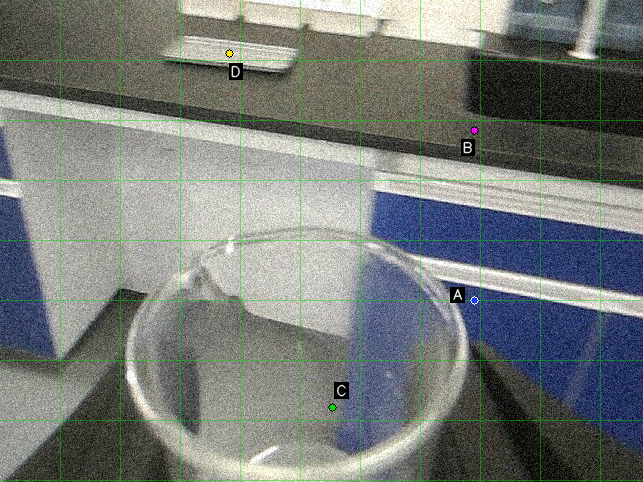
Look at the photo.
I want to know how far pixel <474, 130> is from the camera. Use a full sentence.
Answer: Looking through the camera, pixel <474, 130> is about 919 mm away.
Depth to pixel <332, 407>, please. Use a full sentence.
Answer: Pixel <332, 407> has a depth from the camera of 139 mm.
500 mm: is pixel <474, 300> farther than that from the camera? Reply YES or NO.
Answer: YES
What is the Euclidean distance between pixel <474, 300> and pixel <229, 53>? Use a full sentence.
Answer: The distance separating pixel <474, 300> and pixel <229, 53> is roughly 646 mm.
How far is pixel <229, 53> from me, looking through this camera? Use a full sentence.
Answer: The depth of pixel <229, 53> is 1138 mm.
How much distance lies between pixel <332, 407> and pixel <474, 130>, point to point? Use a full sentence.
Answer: In the real scene, pixel <332, 407> and pixel <474, 130> are separated by 840 mm, point to point.
